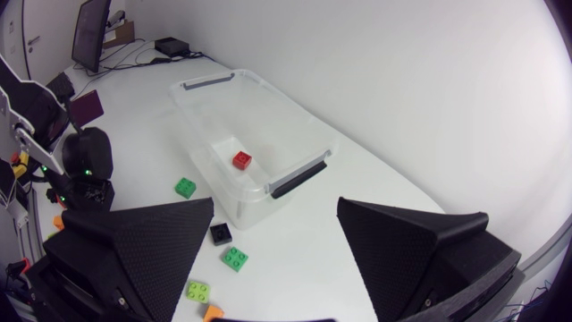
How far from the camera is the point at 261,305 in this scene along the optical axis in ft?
0.846

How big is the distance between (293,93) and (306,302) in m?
0.641

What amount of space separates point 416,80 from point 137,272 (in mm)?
613

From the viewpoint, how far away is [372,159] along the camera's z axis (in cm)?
57.9

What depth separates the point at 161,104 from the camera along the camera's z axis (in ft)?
1.875

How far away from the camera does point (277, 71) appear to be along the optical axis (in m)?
0.710

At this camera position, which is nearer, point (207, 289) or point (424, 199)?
point (207, 289)

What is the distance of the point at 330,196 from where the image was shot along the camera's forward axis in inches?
17.72

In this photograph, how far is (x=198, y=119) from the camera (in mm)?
425

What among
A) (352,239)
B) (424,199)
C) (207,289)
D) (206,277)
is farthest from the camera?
(424,199)

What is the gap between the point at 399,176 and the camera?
55.2 centimetres

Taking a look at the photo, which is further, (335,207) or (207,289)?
(335,207)

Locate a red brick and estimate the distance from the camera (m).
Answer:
(241,160), 0.441 m

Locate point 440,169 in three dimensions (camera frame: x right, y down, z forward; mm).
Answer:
(500, 58, 480)

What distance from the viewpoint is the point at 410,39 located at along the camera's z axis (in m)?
0.389

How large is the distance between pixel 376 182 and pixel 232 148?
1.302 ft

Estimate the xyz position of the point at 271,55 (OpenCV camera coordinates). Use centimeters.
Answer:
(-2.5, -35.1, 69.6)

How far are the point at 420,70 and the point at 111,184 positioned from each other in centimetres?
69.9
